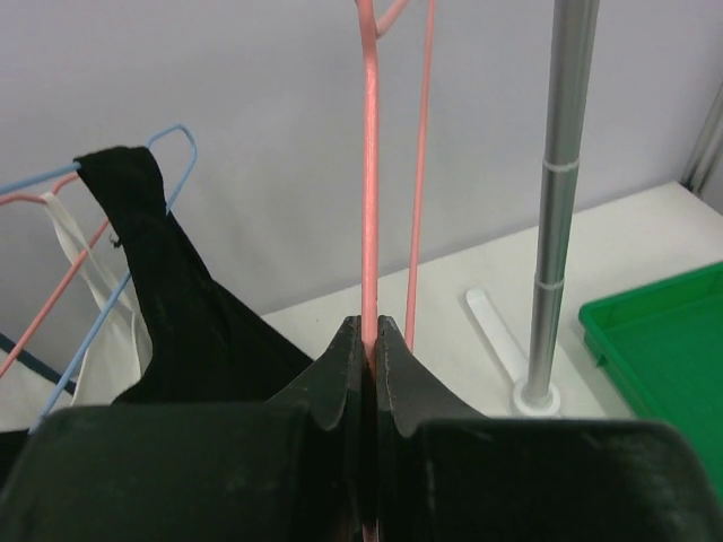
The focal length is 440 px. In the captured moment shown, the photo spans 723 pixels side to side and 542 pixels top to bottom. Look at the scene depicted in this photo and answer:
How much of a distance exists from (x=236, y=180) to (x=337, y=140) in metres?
0.137

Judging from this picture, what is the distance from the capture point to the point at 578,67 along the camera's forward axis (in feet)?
0.733

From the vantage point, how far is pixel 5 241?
0.536m

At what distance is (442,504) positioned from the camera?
0.030 m

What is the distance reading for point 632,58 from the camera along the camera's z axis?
58.4cm

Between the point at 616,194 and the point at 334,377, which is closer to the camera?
the point at 334,377

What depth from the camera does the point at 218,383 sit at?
1.142ft

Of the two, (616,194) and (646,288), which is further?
(616,194)

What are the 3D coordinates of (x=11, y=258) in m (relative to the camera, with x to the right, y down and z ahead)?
(-0.452, -0.017, 0.554)

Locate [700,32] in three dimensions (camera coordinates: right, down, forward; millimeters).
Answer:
(446, -320, 585)

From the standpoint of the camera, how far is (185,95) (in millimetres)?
474

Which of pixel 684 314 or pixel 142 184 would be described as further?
pixel 684 314

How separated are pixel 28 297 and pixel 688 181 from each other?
3.503 ft

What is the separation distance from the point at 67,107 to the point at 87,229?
6.24 inches

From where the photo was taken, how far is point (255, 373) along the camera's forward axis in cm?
40.2

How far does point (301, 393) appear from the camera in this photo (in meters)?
0.083

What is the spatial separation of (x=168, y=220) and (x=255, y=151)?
0.230 meters
